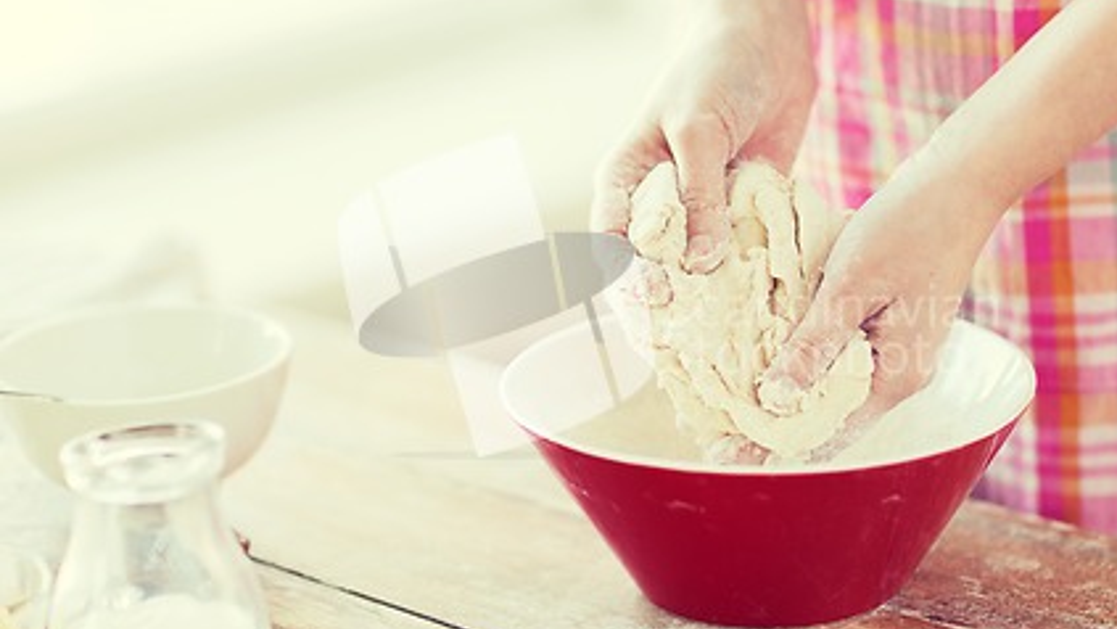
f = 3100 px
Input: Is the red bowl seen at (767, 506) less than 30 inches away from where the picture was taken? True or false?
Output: false
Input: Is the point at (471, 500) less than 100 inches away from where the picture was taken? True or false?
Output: true
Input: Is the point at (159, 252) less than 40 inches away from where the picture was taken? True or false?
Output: false
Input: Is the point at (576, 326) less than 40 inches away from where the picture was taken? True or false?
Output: false
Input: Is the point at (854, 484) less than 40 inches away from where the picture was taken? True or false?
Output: false
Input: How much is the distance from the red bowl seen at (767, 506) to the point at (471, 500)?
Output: around 0.248 meters
